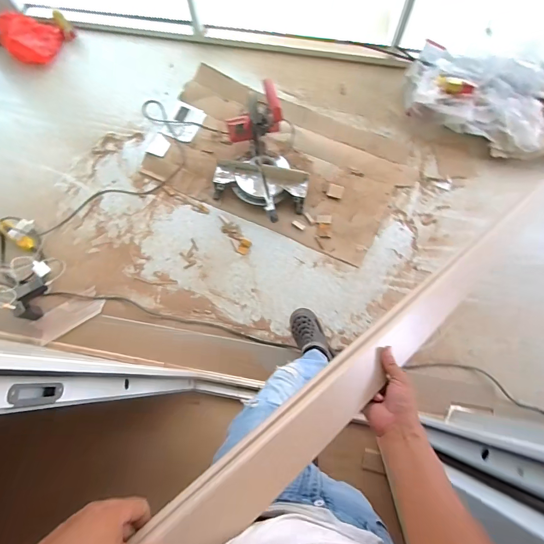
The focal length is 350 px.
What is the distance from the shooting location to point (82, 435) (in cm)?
119.1

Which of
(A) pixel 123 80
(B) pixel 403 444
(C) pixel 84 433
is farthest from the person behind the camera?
(A) pixel 123 80

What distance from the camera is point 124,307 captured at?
152.6 centimetres

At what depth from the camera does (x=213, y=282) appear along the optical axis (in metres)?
1.548

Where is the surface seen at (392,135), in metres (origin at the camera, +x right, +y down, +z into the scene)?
(0.556, -0.630, 1.624)

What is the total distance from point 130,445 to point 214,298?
633mm

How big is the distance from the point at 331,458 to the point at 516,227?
1163 mm

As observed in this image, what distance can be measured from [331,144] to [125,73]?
3.415ft

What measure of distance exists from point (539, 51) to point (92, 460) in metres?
2.387

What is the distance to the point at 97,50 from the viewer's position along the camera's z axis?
1706 millimetres

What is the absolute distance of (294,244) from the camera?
1.556 m

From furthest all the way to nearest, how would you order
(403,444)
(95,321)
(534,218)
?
(95,321) > (534,218) > (403,444)

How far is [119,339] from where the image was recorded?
151.9 centimetres

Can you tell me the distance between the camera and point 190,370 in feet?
4.451

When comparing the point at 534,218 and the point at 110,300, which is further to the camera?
the point at 110,300

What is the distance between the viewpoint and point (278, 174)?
1516mm

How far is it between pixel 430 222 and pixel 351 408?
121.6 centimetres

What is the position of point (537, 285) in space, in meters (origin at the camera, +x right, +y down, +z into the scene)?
(1.057, 0.052, 1.401)

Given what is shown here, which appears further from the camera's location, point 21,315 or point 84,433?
point 21,315

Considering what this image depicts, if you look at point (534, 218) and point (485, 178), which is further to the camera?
point (485, 178)

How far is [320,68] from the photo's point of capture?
5.595ft

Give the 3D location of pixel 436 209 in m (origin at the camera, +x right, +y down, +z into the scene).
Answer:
(0.725, -0.274, 1.554)

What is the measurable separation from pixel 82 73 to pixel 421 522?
2.069 m
